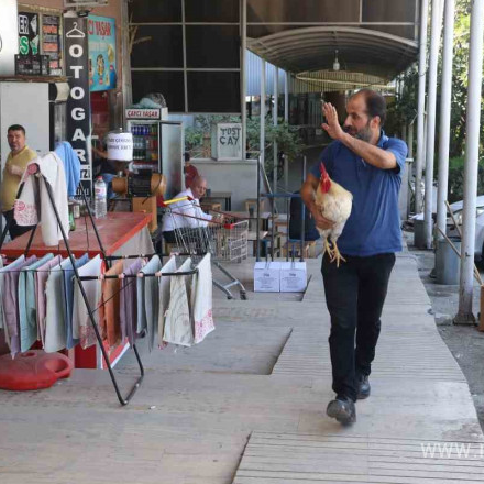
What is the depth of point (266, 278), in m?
10.453
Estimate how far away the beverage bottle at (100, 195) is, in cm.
885.2
